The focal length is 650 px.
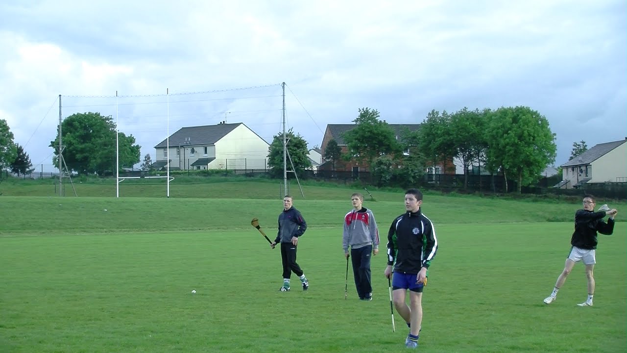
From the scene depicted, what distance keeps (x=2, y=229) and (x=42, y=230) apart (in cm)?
220

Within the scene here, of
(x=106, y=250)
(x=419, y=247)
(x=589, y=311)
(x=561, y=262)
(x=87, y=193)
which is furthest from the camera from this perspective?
(x=87, y=193)

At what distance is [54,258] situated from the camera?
2236 centimetres

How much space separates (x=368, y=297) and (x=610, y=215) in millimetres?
4905

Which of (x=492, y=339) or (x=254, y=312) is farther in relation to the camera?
(x=254, y=312)

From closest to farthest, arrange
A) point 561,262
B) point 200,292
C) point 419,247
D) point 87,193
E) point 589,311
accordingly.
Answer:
point 419,247 → point 589,311 → point 200,292 → point 561,262 → point 87,193

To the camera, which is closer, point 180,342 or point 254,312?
point 180,342

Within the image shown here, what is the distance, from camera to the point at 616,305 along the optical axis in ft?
40.6

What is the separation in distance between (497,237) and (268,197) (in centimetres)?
3707

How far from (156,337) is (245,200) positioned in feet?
153

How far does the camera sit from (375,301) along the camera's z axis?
13.3m

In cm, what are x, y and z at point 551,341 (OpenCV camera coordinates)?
(340, 236, 928)

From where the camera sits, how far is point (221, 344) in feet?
30.1

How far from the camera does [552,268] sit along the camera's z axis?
1859 cm

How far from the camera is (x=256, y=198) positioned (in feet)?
216

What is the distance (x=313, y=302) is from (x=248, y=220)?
34509 millimetres

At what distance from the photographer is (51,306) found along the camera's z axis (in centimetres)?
1246

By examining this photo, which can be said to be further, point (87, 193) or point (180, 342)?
point (87, 193)

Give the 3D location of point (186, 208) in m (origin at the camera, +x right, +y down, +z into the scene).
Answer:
(-9.61, 2.39, 49.03)

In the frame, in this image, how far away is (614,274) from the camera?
17.2 meters

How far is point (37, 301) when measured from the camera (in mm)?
13047

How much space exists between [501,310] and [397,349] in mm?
3706

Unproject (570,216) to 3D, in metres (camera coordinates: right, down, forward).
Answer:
(23.17, 3.59, 58.41)
